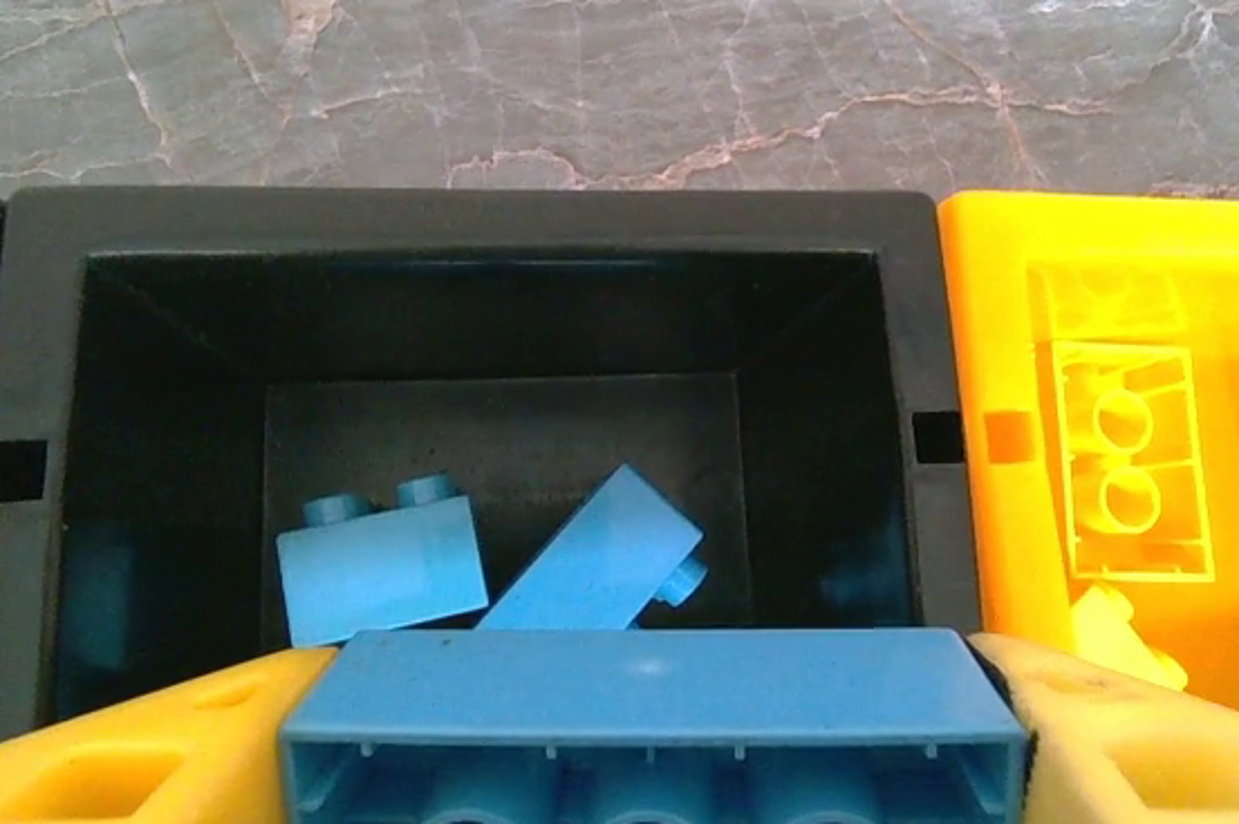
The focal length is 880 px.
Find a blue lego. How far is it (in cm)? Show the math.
Location: (502, 764)
Edges: (283, 764), (1022, 764)
Size in the image = 1022 - 283 = 739 px
Real size ≈ 6.2 cm
Distance from the camera = focal length × real size / size in the image = 880 × 6.2 / 739 = 7.4 cm
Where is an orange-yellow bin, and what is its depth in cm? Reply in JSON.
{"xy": [1168, 352], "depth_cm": 18.2}
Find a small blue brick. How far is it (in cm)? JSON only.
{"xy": [621, 554], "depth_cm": 15.1}
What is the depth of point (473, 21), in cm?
20.4
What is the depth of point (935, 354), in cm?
11.8
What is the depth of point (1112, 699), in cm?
7.5
